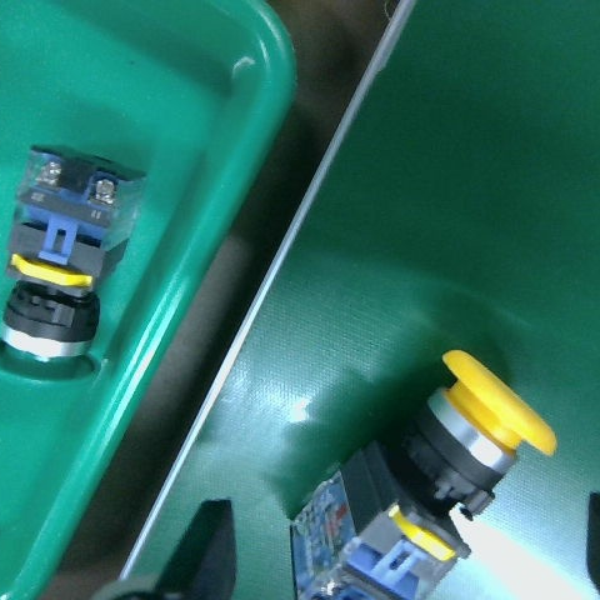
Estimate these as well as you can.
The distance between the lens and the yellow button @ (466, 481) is 16 cm.
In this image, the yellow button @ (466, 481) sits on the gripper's right.
